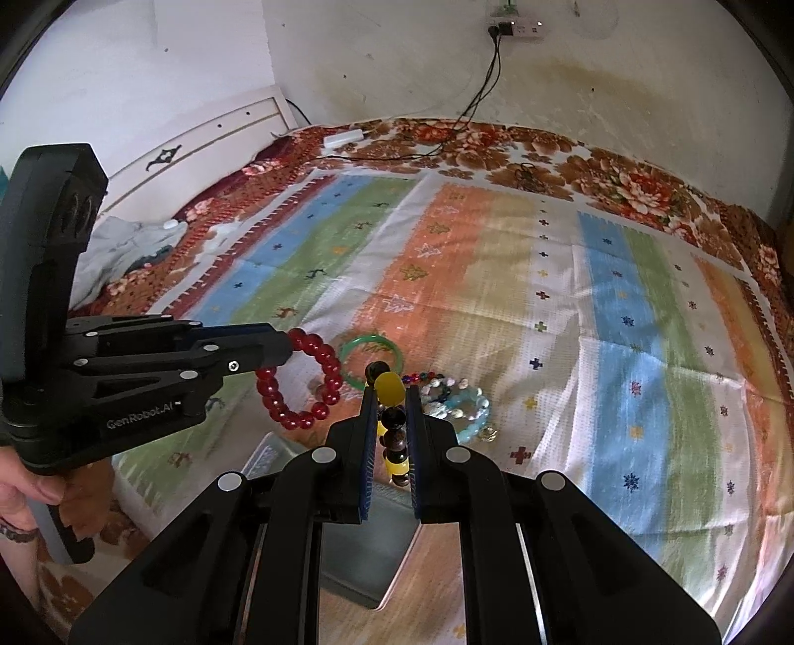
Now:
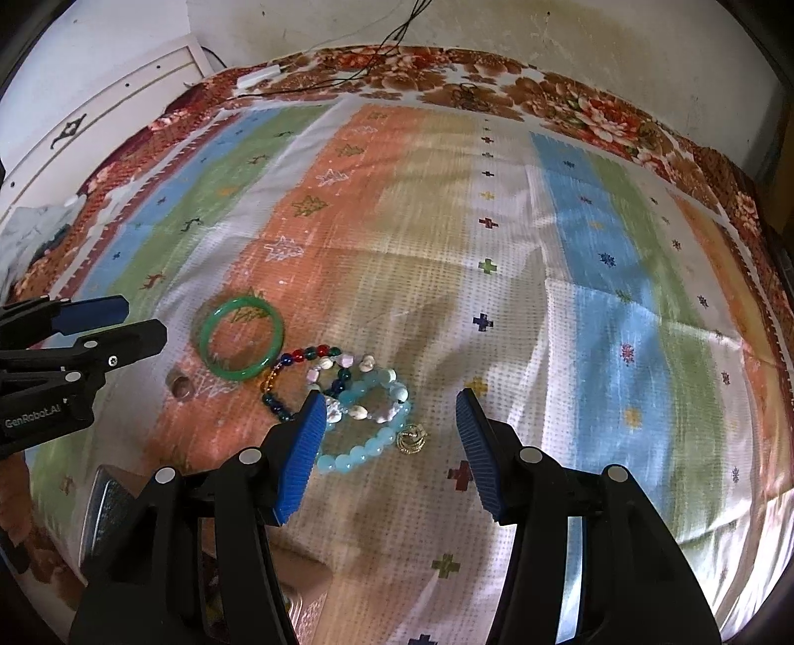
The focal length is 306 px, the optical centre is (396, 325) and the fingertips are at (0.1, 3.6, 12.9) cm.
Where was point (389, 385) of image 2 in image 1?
[476, 398]
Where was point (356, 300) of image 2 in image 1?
[453, 345]
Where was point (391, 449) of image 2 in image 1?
[475, 437]
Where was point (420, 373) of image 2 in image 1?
[494, 393]
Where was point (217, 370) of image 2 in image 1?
[351, 382]
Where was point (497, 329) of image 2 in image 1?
[545, 368]
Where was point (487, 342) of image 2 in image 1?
[538, 376]
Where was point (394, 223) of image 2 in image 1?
[477, 293]
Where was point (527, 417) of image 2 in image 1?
[561, 423]
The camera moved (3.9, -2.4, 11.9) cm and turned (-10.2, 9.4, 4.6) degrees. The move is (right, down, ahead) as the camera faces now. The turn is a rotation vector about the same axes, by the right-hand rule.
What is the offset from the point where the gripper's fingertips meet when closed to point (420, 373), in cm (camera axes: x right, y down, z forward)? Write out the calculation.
Same point in image 1: (494, 393)
Lens distortion: too large to triangulate
Depth by eye: about 20.7 cm
Right of the camera = (x - centre x) * depth / focal length = (420 - 396) * 20.7 / 306 = 1.6 cm
Down from the camera = (y - centre y) * depth / focal length = (373 - 325) * 20.7 / 306 = 3.2 cm
Offset = (right, down, depth) - fingertips = (1.6, 3.2, 20.7) - (0.1, 3.6, 12.9) = (1.5, -0.4, 7.8) cm
Is that point where the fingertips would close? no
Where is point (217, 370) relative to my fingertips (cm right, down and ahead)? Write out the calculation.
Same point in image 1: (351, 382)
Lens distortion: too large to triangulate
Depth by eye: about 20.5 cm
Right of the camera: about -13.8 cm
Down from the camera: about 3.5 cm
Offset = (right, down, depth) - fingertips = (-13.8, 3.5, 20.5) - (0.1, 3.6, 12.9) = (-13.9, -0.1, 7.6) cm
Is that point where the fingertips would close? no
